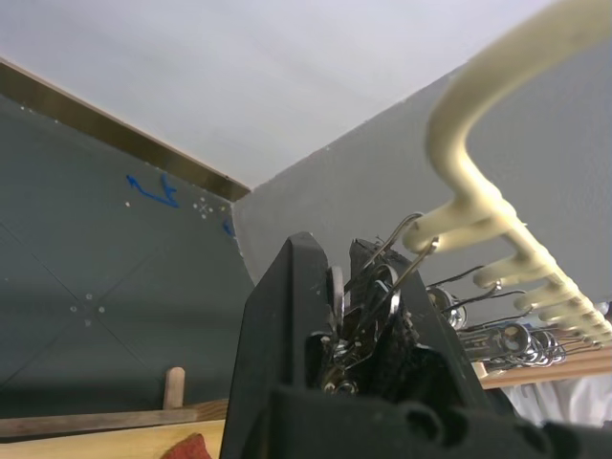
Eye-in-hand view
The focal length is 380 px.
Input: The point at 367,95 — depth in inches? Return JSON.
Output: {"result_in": 35.2}
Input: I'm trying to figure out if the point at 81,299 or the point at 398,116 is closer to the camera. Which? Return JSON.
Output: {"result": "point at 81,299"}
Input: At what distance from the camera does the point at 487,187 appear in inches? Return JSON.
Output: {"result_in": 3.6}
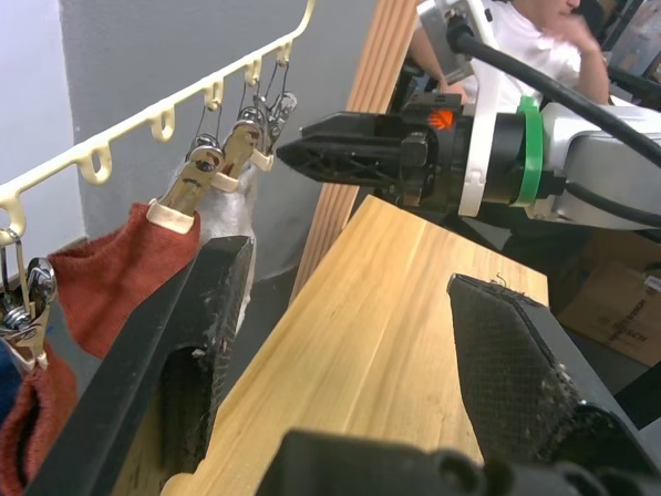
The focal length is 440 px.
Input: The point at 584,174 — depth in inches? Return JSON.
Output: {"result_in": 8.2}
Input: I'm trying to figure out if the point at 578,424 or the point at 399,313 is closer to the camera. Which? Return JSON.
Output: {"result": "point at 578,424"}
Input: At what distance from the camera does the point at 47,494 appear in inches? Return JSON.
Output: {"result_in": 1.7}
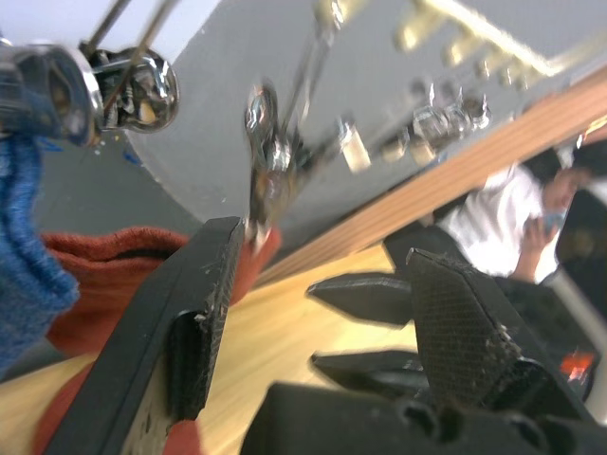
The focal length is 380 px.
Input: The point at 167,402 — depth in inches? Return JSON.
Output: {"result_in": 2.4}
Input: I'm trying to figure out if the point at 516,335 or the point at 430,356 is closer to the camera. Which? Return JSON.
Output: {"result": "point at 516,335"}
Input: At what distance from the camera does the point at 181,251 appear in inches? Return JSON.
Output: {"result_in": 3.0}
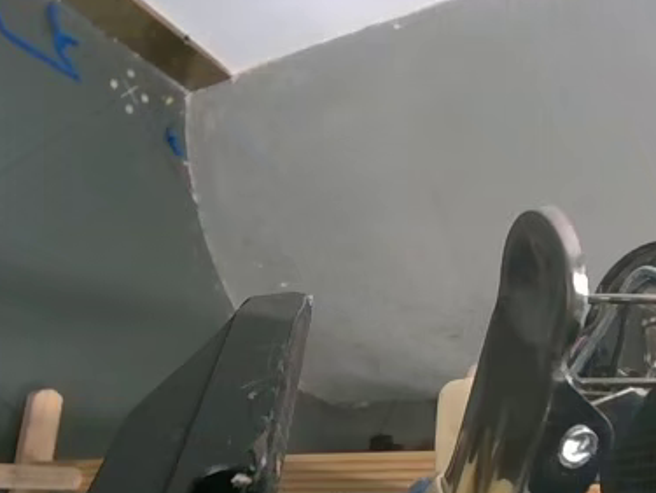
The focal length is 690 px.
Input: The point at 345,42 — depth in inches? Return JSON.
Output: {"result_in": 41.3}
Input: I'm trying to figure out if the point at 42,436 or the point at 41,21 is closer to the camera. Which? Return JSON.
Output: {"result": "point at 42,436"}
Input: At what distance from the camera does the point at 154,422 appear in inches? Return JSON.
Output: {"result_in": 2.7}
